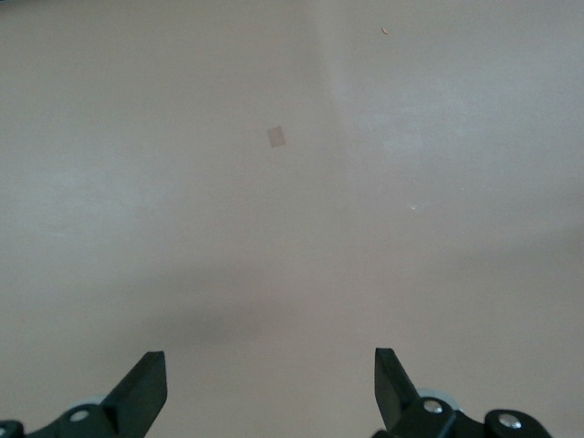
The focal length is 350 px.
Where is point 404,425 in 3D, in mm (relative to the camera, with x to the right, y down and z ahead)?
(31, 57, 99)

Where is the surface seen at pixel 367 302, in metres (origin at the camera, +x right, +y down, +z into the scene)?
(0.118, 0.130, 0.579)

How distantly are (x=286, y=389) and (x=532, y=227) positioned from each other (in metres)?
0.48

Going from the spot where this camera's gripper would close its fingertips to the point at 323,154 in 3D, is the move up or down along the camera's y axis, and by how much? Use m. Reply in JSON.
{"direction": "up", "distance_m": 0.170}

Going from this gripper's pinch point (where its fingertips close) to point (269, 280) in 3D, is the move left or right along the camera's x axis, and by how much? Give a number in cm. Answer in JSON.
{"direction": "left", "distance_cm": 3.1}

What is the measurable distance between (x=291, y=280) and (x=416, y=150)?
0.942 ft

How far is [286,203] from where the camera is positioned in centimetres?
56.5

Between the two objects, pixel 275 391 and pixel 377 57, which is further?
pixel 275 391

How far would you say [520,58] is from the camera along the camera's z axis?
1.758ft

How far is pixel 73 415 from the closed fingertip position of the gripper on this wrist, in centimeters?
8.3

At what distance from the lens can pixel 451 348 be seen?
0.58 m

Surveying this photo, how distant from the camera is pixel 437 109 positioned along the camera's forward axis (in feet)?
1.79

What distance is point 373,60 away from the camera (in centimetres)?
54.1

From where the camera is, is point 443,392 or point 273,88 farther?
point 443,392

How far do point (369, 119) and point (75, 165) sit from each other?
1.558ft

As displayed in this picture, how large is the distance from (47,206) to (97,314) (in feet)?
0.64

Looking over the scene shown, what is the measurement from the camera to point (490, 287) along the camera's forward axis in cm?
57.2

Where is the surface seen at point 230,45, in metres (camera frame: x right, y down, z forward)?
(-0.099, -0.275, 0.543)

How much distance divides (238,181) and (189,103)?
0.14 meters

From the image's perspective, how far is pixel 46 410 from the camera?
1.994ft

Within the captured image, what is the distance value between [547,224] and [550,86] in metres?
0.21

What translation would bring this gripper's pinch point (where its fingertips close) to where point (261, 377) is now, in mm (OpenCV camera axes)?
(-46, 198, 431)

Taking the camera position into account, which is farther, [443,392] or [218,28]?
[443,392]

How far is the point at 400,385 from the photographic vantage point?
11.6cm

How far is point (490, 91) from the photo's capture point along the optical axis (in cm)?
54.1
